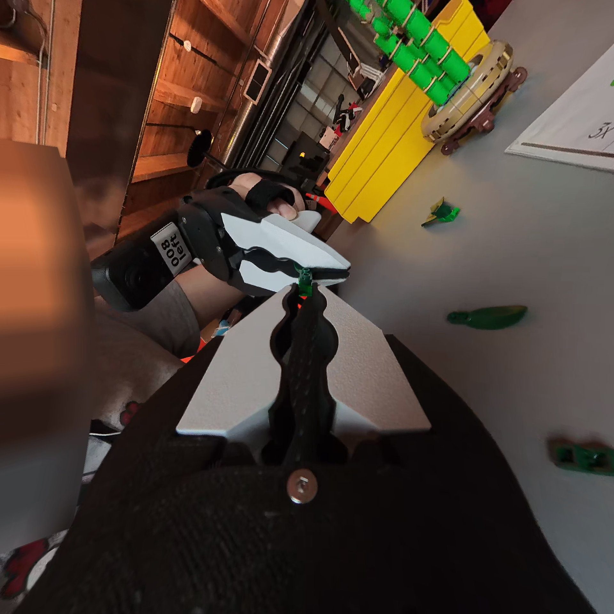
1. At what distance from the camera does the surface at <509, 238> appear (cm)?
17.7 centimeters
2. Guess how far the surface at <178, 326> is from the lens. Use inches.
16.1 inches
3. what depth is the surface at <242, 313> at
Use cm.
84.8 centimeters
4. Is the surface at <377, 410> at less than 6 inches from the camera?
Yes
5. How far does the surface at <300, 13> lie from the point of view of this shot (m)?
4.840 meters
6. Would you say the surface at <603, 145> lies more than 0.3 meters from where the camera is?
No
